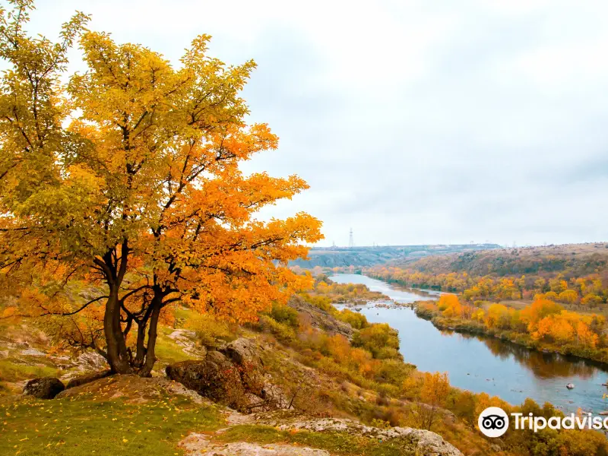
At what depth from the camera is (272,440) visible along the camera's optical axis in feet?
30.0

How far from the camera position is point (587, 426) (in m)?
37.2

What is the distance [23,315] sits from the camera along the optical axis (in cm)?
1233

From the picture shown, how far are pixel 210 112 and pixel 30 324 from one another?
67.8 feet

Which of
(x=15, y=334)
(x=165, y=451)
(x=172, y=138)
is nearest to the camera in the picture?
(x=165, y=451)

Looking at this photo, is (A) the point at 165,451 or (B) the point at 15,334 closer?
(A) the point at 165,451

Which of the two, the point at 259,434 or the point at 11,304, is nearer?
the point at 259,434

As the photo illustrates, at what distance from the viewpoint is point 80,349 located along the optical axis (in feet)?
47.2

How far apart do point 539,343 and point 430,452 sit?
3418 inches

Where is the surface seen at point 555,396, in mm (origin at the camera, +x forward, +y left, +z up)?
(48141, -35707, -23945)

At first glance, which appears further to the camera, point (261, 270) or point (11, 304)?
point (11, 304)

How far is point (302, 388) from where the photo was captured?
2225 centimetres

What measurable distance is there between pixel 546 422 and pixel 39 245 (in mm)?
42297

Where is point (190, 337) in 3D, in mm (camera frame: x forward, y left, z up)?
(32721, 10868, -10446)

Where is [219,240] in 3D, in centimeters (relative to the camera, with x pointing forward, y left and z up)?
(1132, 281, -42)

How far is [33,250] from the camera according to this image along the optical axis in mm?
9985

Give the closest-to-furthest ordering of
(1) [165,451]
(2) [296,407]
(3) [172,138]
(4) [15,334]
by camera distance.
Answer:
(1) [165,451] < (3) [172,138] < (2) [296,407] < (4) [15,334]

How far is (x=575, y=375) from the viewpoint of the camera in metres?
58.1

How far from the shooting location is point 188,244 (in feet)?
35.4

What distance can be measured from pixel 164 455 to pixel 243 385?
26.9 ft

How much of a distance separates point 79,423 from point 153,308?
4.42m

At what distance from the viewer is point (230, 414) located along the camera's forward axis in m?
12.2

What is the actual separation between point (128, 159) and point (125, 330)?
7.66 meters
